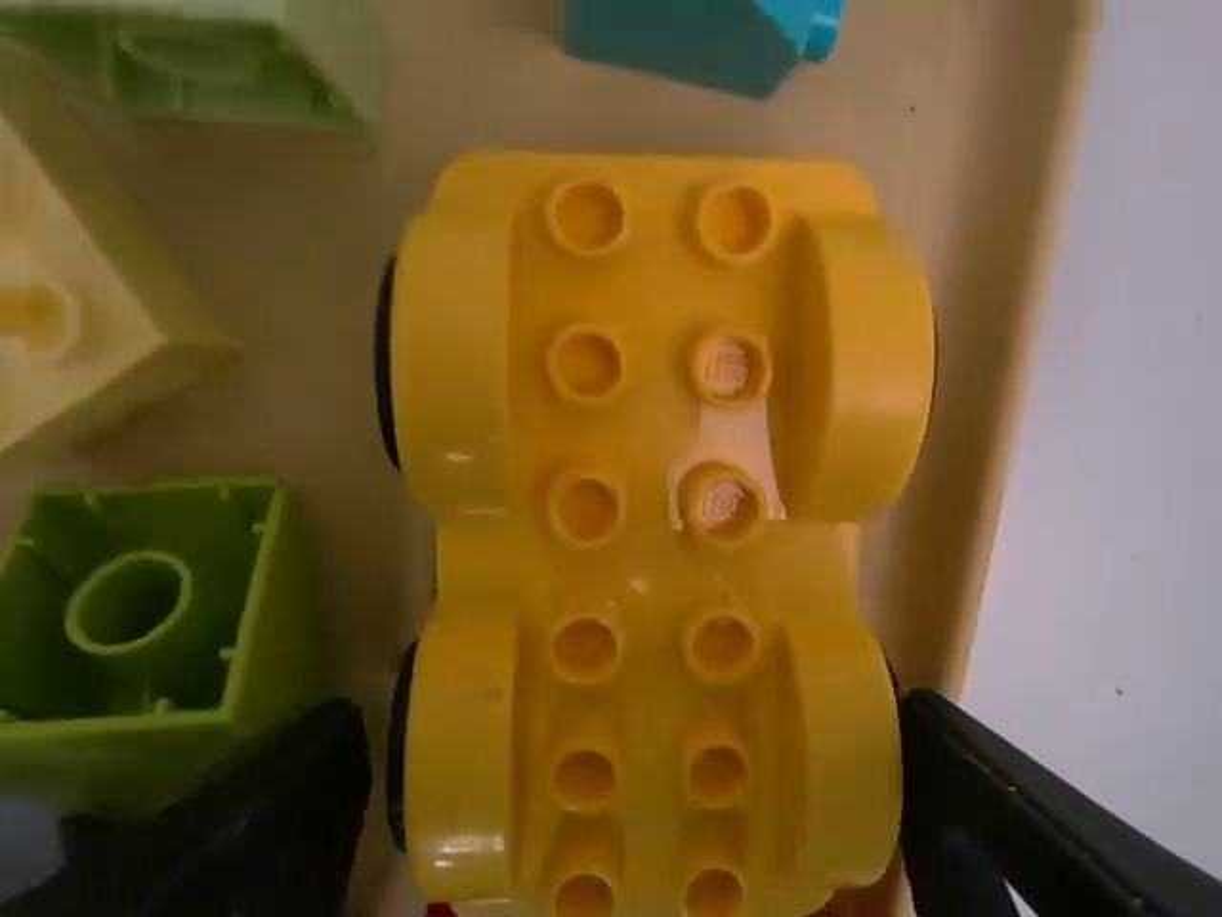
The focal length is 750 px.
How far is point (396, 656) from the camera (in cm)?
10.9
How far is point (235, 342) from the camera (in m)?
0.10
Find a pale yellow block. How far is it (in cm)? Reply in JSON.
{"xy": [84, 323], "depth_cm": 8.1}
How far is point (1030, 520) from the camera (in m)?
0.12
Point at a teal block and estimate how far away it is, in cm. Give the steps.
Position in the image: (667, 39)
Edges: (566, 49), (833, 49)
Span in pixels = 833 - 566 = 267 px
Actual span: about 3.5 cm
Distance from the camera = focal length * actual span / span in pixels = 750 * 3.5 / 267 = 9.8 cm
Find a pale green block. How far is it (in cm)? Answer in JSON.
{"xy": [210, 58], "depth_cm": 8.1}
